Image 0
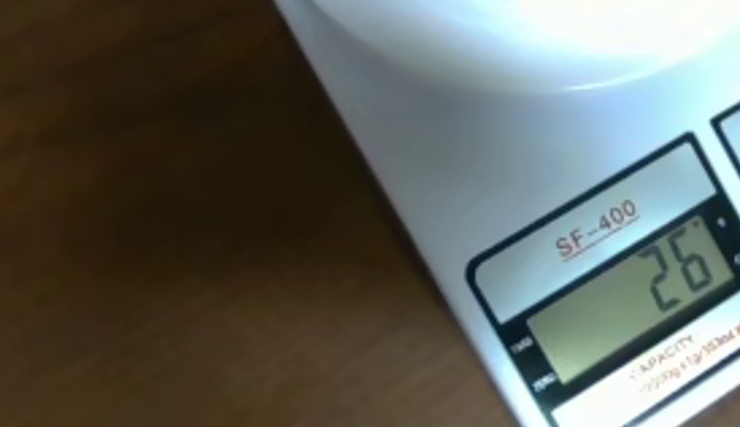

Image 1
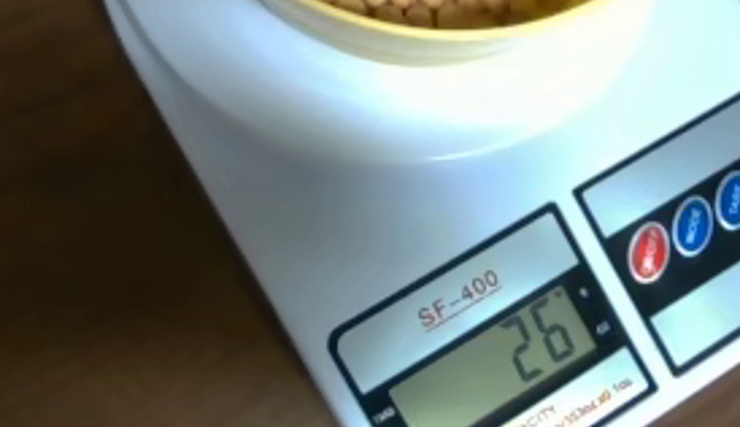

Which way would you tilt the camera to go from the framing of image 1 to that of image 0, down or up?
Down
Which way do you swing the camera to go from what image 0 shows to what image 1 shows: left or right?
Right
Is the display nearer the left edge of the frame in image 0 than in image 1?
No
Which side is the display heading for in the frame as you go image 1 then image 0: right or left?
Right
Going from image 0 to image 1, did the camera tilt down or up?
Up
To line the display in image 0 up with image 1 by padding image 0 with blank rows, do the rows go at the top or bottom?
Top
